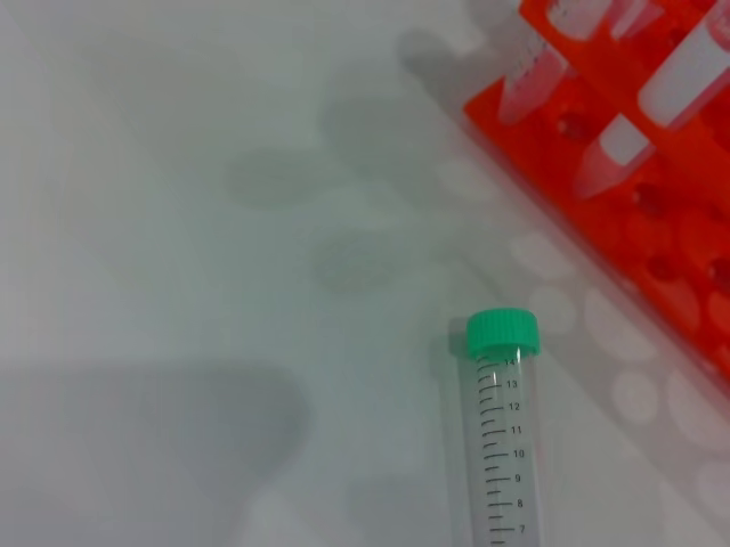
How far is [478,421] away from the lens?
19.8cm

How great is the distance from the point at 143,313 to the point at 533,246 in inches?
4.93

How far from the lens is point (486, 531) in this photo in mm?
187

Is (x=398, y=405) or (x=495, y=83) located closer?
(x=398, y=405)

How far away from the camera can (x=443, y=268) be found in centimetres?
22.1

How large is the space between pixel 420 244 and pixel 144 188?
0.086 m

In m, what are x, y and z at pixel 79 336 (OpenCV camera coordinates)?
(-0.075, 0.016, 0.188)

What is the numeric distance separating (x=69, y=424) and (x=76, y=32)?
0.412 feet

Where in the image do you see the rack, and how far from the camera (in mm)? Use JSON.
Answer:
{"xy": [638, 205], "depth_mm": 238}

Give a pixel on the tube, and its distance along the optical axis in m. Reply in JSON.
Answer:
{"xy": [507, 456], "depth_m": 0.186}

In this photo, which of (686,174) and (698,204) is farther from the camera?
(698,204)

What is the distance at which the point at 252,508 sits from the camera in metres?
0.181

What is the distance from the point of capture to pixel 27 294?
0.189 m

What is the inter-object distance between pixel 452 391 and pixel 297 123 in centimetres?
10.0

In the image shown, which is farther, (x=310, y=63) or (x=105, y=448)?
(x=310, y=63)

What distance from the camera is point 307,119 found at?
231 mm

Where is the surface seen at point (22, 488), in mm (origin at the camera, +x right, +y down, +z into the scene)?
(-82, 52, 171)

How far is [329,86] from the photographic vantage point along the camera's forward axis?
0.239m

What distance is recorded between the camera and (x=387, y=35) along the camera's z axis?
0.829 ft
